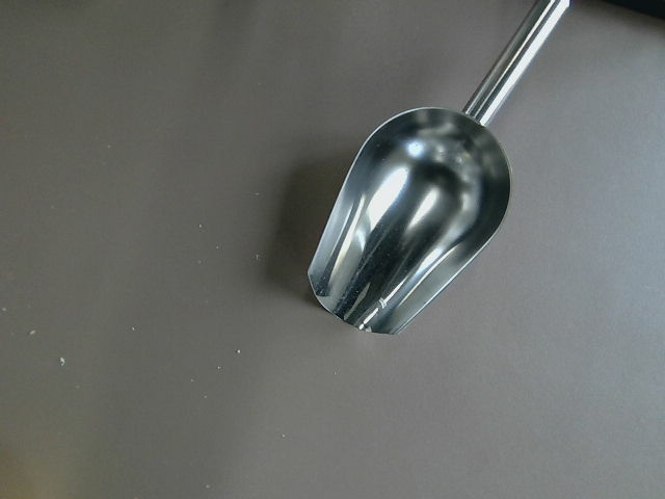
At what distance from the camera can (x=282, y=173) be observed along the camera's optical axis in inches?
13.07

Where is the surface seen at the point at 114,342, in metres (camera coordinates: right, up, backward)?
(-0.144, -0.062, -0.315)

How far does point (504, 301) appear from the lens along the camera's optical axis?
1.087ft

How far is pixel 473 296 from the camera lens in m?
0.331

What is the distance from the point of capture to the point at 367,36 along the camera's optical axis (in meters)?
0.345

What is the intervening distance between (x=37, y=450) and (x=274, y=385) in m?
0.156

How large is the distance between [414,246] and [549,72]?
17.0 centimetres

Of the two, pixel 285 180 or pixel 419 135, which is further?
pixel 285 180

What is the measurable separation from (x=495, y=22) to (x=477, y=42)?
0.82 inches

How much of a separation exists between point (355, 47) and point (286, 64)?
0.052 meters

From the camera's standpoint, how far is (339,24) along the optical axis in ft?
1.131

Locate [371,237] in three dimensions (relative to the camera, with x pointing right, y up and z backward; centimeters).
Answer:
(2.4, 0.7, -30.9)

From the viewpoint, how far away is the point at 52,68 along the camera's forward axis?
13.02 inches

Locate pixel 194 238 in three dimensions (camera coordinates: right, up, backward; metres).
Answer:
(-0.094, 0.006, -0.324)

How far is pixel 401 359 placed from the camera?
0.324 metres

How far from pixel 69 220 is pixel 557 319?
339 millimetres

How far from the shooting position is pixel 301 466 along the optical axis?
31.3 cm

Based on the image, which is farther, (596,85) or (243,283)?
(596,85)

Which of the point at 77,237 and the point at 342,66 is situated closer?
the point at 77,237

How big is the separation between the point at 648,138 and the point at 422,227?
0.188m

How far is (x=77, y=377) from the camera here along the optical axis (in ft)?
1.022
